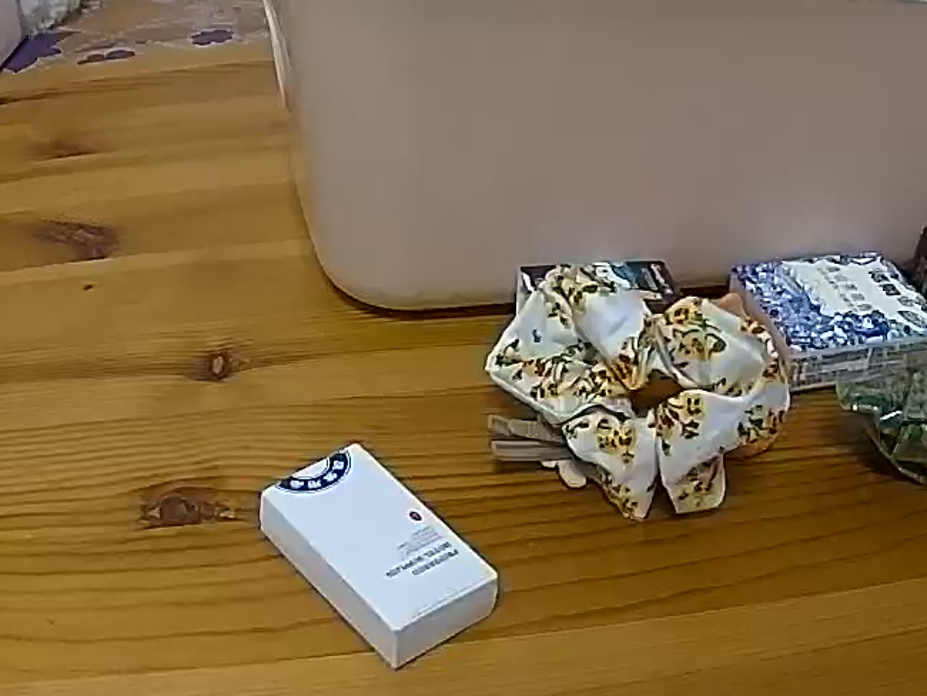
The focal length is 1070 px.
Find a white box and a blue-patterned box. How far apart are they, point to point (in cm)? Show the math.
White box: at (377, 549), depth: about 25.8 cm
Blue-patterned box: at (837, 314), depth: about 31.9 cm
Gap in the image plane: about 16.1 cm
Depth gap = 31.9 - 25.8 = 6.1 cm
Total distance = sqrt(gap in the image plane^2 + depth gap^2) = sqrt(16.1^2 + 6.1^2) = 17.2 cm
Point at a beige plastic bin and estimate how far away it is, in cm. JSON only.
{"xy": [652, 136], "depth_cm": 30.3}
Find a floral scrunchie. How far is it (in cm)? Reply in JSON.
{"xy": [638, 385], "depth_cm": 27.5}
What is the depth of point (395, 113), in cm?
29.1
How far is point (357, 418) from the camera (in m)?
0.318
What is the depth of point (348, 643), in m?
0.256
